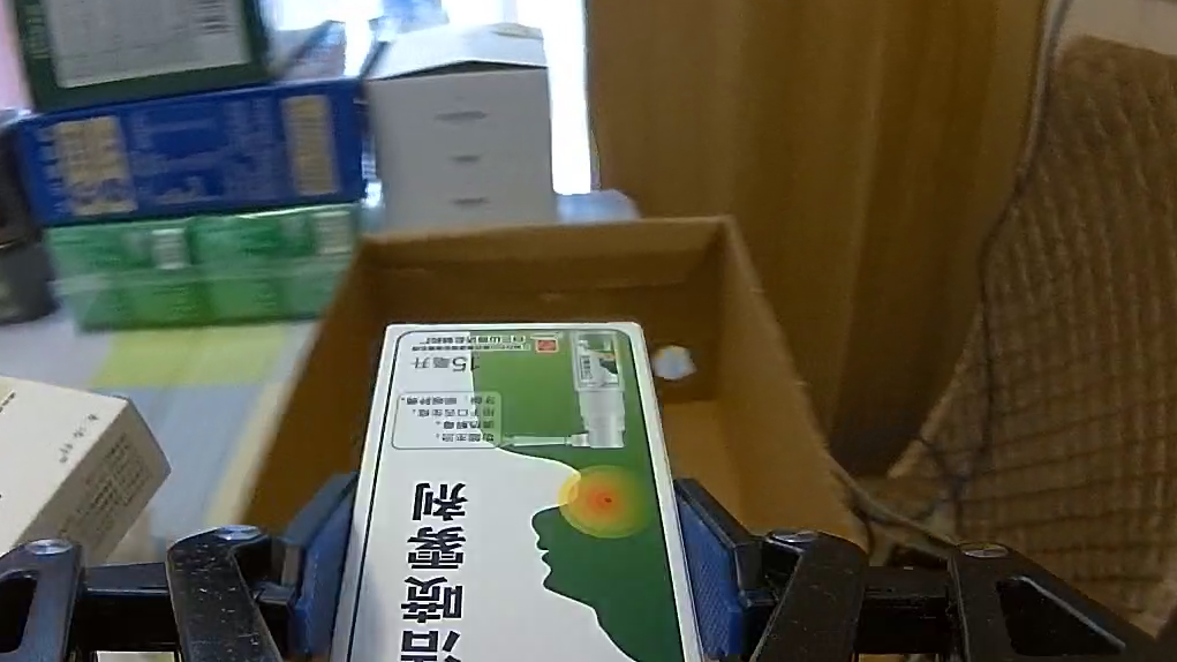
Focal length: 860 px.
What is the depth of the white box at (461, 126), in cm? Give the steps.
True span ≈ 12.3 cm
Edge pixels: (371, 132), (549, 121)
Span in the image = √((549 - 371)² + (132 - 121)²) = 178 px
Distance from the camera = focal length × true span / span in the image = 860 × 12.3 / 178 = 59.4 cm
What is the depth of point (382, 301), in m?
0.489
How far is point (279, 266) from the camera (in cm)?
61.4
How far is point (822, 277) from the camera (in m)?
0.881
